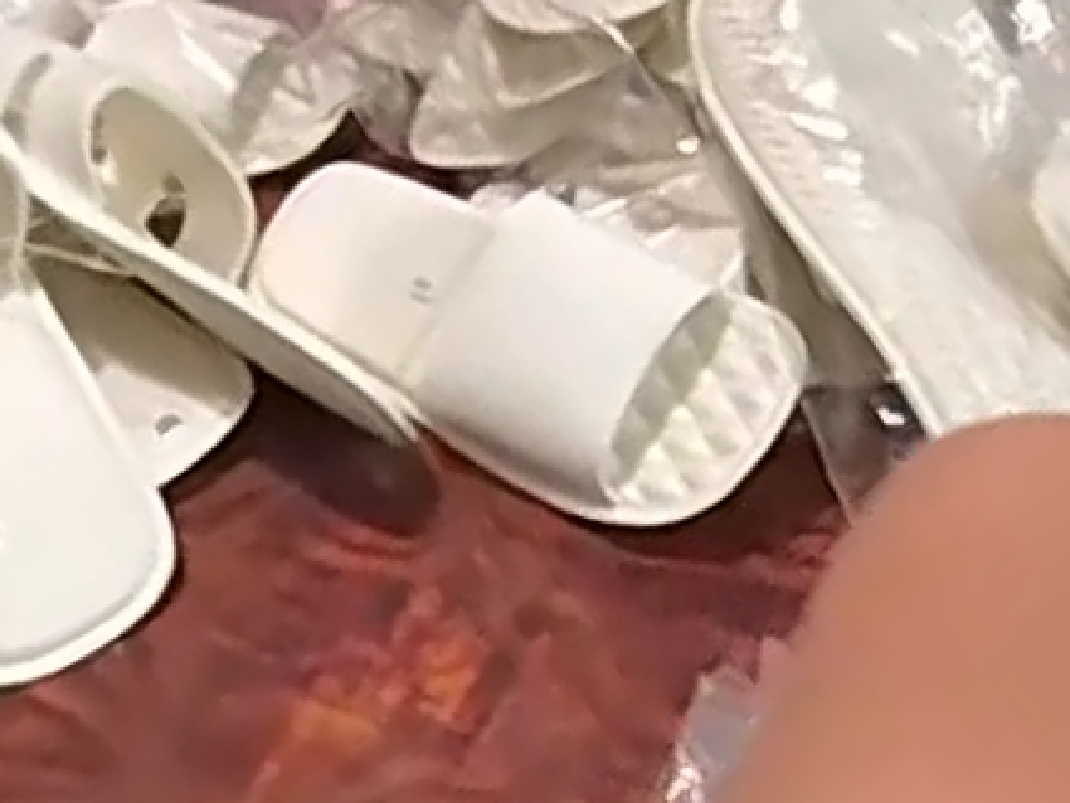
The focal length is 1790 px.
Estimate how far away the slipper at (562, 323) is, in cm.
67.6
